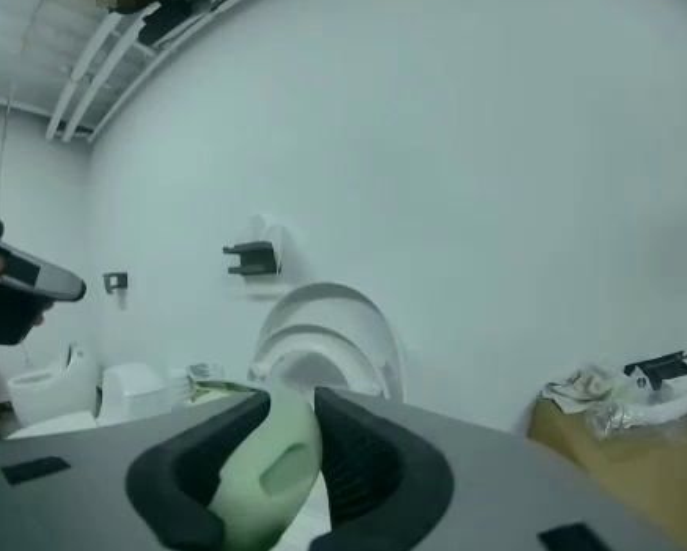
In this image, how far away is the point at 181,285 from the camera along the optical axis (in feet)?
2.983

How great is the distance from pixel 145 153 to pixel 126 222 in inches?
18.21

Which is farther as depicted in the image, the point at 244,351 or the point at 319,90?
the point at 244,351

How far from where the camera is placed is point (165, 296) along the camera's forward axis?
952mm

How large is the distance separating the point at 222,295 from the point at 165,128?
105.2 centimetres

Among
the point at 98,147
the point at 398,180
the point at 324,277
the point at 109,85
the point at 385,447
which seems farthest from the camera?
the point at 98,147

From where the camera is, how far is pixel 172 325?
3.080 ft

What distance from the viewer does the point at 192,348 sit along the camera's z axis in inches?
35.27

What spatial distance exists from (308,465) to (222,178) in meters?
0.980

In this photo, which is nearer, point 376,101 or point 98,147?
point 376,101

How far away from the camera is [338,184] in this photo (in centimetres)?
66.9

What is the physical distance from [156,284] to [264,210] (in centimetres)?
77.6

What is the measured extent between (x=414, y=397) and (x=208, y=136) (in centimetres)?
125.2

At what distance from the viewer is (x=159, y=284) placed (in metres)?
0.967

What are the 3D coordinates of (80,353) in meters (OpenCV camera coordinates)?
(-1.761, 0.566, 0.967)

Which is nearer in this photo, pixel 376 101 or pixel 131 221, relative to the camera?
pixel 376 101

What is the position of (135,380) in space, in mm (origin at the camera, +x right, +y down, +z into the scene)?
(-759, 409, 633)

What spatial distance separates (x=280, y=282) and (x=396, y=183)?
1.500 feet

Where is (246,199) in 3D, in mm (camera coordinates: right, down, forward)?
(-344, -279, 778)

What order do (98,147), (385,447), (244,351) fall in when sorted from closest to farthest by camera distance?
(385,447) < (244,351) < (98,147)

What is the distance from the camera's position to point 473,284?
0.565 m

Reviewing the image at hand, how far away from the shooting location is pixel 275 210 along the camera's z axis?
2.422 ft

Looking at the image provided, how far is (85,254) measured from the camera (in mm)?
1403
